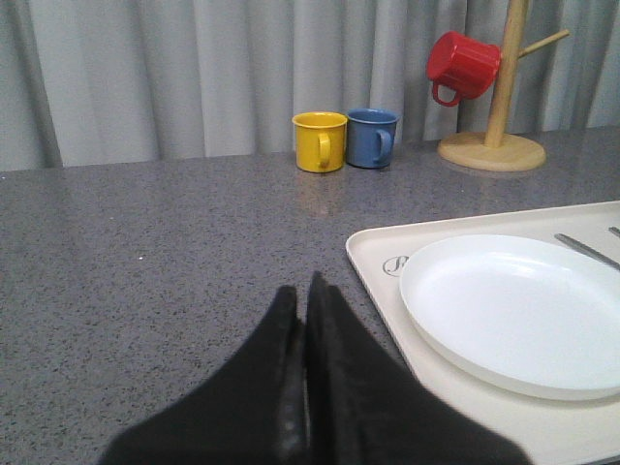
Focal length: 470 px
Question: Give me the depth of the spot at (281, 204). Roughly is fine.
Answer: Estimated at 57 centimetres.

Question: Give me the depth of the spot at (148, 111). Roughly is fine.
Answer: Estimated at 68 centimetres.

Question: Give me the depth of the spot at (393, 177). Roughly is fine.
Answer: Estimated at 65 centimetres.

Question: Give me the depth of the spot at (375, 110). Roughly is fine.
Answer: Estimated at 70 centimetres.

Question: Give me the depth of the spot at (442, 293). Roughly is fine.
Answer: Estimated at 40 centimetres.

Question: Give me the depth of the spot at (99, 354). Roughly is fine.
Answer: Estimated at 34 centimetres.

